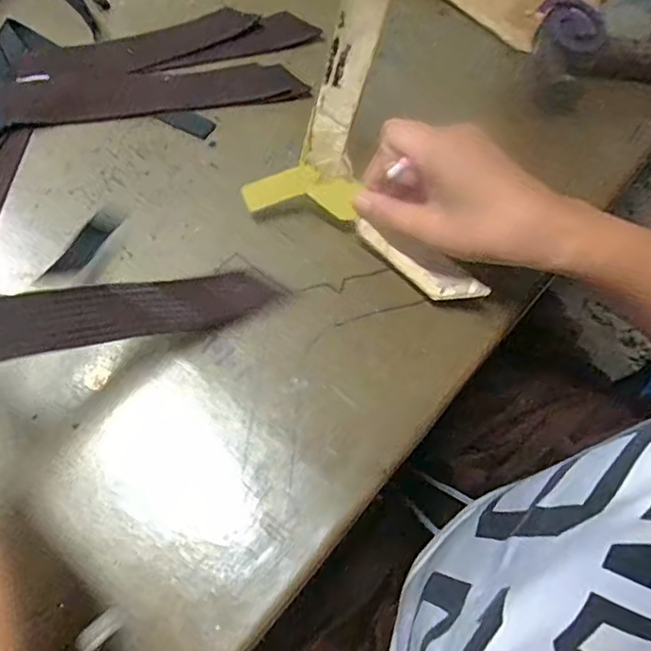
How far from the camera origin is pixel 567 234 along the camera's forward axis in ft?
1.062

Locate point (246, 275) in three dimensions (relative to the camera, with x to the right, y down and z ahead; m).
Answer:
(-0.053, -0.032, 0.374)

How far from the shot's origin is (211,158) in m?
0.408

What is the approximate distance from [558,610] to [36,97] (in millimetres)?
440

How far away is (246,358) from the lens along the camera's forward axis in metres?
0.356

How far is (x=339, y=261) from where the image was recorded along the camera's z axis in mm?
389

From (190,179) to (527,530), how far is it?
30.4cm

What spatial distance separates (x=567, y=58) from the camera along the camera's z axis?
44.2 centimetres

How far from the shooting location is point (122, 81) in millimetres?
424

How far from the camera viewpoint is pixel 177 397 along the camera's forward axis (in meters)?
0.347

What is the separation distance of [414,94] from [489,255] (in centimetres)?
20.6

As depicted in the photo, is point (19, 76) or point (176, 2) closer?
point (19, 76)

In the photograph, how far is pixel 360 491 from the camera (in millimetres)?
334

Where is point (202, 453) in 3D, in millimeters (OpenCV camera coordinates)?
(-74, 77, 337)

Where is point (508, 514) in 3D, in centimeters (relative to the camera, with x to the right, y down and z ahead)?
(10.5, 11.1, 34.3)

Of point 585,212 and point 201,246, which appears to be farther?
point 201,246

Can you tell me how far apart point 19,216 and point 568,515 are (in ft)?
1.216

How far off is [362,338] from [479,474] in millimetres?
198

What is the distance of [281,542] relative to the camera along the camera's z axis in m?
0.321

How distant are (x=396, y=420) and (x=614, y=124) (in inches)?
11.51

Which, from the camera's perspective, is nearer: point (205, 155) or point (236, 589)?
point (236, 589)

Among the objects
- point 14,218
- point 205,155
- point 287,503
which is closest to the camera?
point 287,503

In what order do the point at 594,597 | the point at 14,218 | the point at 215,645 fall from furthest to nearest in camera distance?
the point at 14,218 → the point at 215,645 → the point at 594,597
